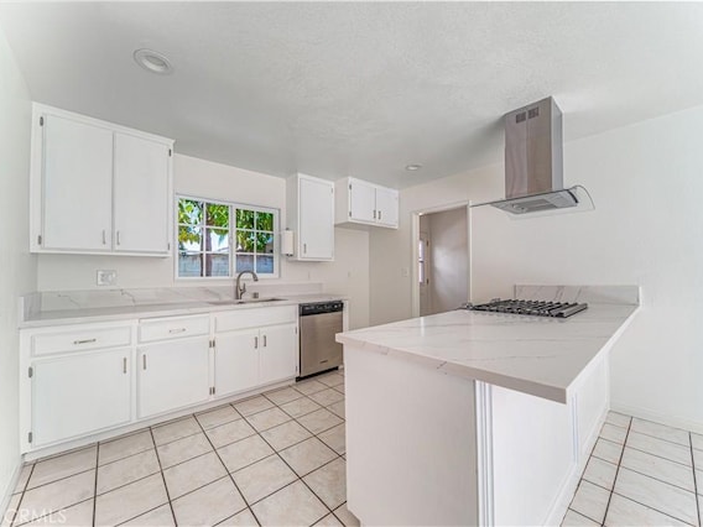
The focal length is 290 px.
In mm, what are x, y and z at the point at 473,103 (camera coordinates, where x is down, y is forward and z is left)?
(-1103, 2030, -837)

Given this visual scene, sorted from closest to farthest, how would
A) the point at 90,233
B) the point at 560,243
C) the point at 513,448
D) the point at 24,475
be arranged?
the point at 513,448, the point at 24,475, the point at 90,233, the point at 560,243

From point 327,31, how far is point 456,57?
27.6 inches

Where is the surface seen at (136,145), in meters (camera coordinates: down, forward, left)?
(-0.95, 2.33, 1.72)

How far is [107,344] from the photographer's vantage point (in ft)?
6.55

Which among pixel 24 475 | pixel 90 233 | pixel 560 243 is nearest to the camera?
pixel 24 475

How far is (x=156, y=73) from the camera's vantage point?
65.9 inches

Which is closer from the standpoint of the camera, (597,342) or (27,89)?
(597,342)

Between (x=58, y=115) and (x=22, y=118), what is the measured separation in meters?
0.32

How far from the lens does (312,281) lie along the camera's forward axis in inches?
154

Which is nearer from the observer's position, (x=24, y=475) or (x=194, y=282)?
(x=24, y=475)

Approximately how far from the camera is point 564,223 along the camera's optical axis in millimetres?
2676

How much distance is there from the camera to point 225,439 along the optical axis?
205 centimetres

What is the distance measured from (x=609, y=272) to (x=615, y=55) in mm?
1651

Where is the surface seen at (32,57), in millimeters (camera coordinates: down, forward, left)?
(-1102, 1548, 1705)

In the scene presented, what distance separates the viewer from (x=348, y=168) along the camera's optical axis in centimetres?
333

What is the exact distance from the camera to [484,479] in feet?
3.04

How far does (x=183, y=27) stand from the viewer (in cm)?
136

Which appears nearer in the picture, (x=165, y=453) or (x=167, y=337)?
(x=165, y=453)

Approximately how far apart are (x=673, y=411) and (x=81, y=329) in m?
4.25

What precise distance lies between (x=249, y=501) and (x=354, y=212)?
2.94 m

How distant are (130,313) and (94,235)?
0.64 m

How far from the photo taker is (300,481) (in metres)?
1.64
